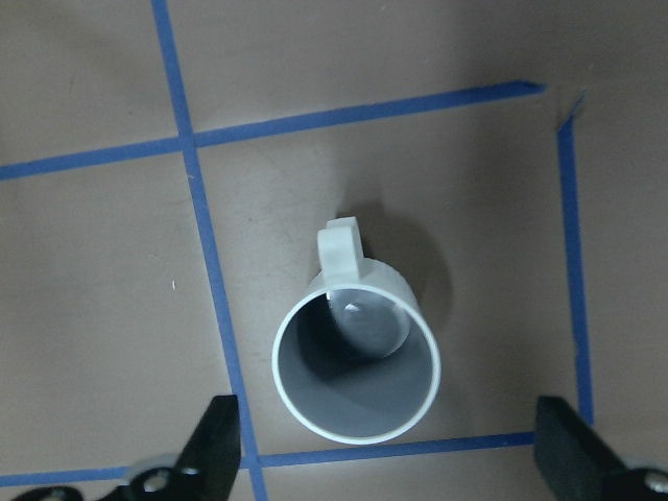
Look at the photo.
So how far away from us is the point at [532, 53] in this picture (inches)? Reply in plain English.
Maybe 11.1 in.
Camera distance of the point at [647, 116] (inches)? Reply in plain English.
Its depth is about 11.2 in.
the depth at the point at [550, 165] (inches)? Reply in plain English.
Looks like 11.6 in.
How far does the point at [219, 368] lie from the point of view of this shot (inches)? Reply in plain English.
13.1 in or so.
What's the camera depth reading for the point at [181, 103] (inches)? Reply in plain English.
I'd estimate 11.8 in.
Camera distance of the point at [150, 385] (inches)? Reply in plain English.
Depth: 13.3 in.
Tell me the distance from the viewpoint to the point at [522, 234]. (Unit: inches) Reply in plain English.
11.9 in or so.
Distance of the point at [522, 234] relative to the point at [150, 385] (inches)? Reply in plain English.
roughly 10.6 in
